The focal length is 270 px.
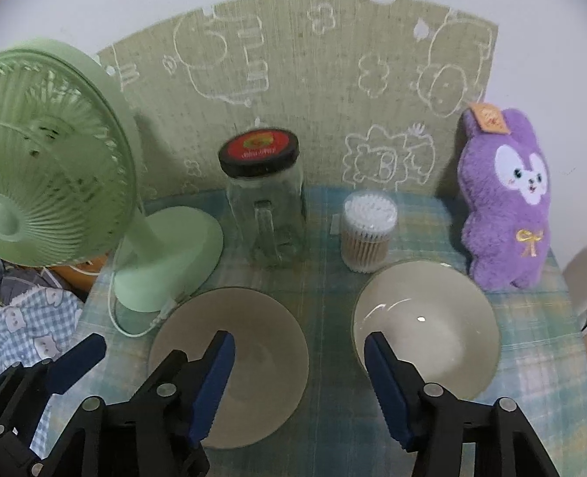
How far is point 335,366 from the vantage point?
0.224 meters

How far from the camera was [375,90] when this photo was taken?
267mm

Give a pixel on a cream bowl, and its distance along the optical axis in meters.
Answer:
(436, 323), 0.208 meters

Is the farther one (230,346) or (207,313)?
(207,313)

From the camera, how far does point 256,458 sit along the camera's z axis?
0.557 ft

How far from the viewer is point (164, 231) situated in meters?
0.337

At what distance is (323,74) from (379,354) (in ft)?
0.936

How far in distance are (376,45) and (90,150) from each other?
27.9cm

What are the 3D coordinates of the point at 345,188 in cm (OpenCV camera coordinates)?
(7.3, -7.2, 37.6)

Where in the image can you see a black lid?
(260,154)

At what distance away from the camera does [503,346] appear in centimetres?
20.6

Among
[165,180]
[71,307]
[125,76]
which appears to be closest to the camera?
[125,76]

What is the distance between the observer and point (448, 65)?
22.1 cm

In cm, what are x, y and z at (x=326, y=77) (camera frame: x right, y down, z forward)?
(3.5, -18.3, 26.4)

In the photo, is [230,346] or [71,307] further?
[71,307]

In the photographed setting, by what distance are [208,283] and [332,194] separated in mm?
204

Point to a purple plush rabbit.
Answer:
[506,205]

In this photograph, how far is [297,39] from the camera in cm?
23.3

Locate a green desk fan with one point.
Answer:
[39, 179]

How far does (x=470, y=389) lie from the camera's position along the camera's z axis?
137 millimetres

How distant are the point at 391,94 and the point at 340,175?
0.134 meters

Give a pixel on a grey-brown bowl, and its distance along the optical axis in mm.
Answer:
(257,341), 206 mm
